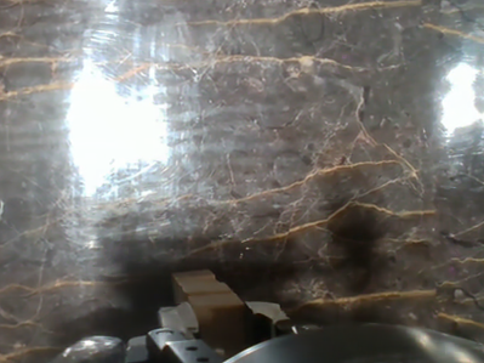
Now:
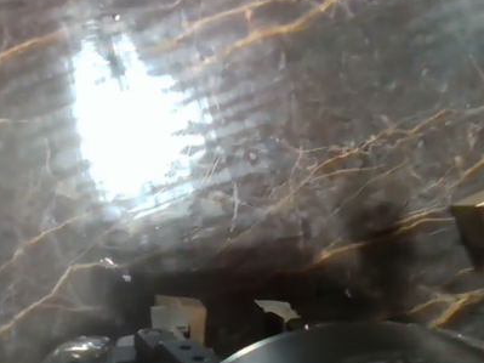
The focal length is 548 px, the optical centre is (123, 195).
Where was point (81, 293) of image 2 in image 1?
out of view
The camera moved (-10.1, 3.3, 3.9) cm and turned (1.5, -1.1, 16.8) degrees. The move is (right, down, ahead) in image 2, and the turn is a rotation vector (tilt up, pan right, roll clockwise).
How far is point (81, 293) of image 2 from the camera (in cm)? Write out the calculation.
Match in image 1: out of view, so can't triangulate
Depth by eye ≈ 24.2 cm
